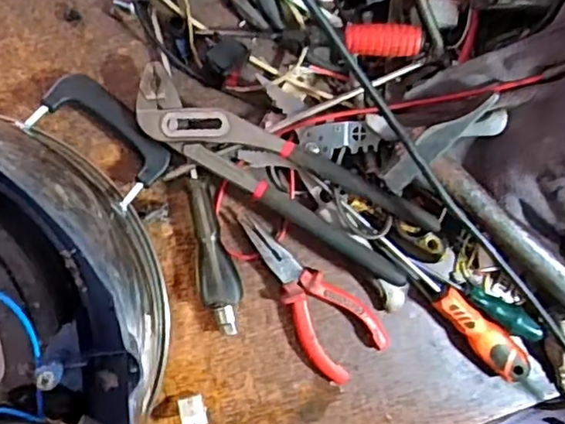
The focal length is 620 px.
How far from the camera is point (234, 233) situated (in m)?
0.478

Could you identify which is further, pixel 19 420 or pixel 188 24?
pixel 188 24

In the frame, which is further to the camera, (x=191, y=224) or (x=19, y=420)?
(x=191, y=224)

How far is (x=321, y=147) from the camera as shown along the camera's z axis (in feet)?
1.535

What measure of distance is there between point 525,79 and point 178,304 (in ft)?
0.981

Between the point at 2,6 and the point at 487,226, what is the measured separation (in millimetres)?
396

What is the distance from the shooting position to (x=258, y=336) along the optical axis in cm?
48.0

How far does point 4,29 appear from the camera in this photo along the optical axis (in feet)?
1.475

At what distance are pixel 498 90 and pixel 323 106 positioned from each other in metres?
0.122

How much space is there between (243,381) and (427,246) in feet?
0.572

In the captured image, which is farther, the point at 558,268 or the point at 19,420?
the point at 558,268

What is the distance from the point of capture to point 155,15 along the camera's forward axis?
46.3 cm

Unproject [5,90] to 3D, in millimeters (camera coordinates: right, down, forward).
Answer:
(-207, -91, 449)

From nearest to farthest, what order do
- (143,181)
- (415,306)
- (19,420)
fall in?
1. (19,420)
2. (143,181)
3. (415,306)

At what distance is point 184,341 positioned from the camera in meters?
0.466

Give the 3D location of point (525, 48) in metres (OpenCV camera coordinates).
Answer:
(0.169, -0.114, 0.445)

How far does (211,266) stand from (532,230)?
0.786 feet

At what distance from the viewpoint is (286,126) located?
469mm

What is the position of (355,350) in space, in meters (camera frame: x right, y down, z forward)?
(0.058, 0.110, 0.495)

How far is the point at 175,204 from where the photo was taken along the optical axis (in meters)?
0.471

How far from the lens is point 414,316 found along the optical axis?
1.649ft

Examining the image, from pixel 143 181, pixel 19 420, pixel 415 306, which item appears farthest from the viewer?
pixel 415 306

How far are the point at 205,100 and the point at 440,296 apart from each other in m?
0.237
